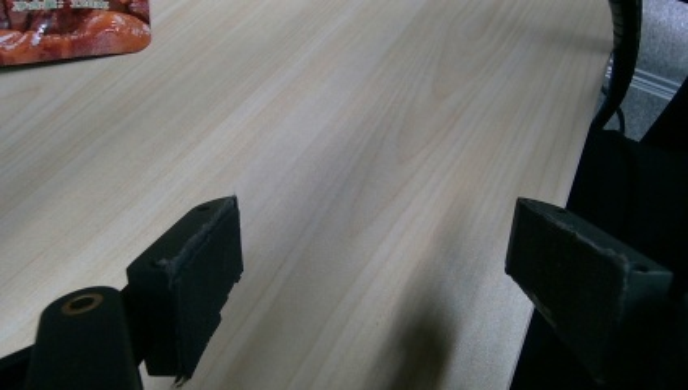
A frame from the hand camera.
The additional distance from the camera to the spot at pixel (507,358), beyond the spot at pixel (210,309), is four centimetres.
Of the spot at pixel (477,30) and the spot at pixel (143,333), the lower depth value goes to the spot at pixel (143,333).
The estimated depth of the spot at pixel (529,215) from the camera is nine centimetres.
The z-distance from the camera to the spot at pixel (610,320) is six centimetres.
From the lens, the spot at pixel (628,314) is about six centimetres away.
